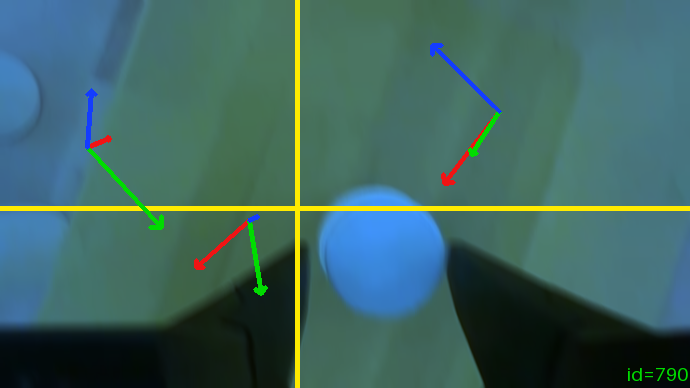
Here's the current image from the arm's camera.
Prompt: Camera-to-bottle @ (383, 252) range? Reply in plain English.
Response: The depth is 0.101 metres.

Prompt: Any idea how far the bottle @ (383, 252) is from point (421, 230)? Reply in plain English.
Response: That's roughly 0.013 metres.

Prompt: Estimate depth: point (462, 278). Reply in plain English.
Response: I'd estimate 0.095 metres.

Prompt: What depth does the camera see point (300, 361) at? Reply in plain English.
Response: Point (300, 361) sits about 0.173 metres away.

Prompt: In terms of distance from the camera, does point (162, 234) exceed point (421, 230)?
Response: Yes.

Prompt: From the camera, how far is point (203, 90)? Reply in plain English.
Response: Somewhere near 0.169 metres.

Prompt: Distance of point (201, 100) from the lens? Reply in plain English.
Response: I'd estimate 0.169 metres.

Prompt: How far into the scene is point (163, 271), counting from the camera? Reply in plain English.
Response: It's 0.169 metres away.

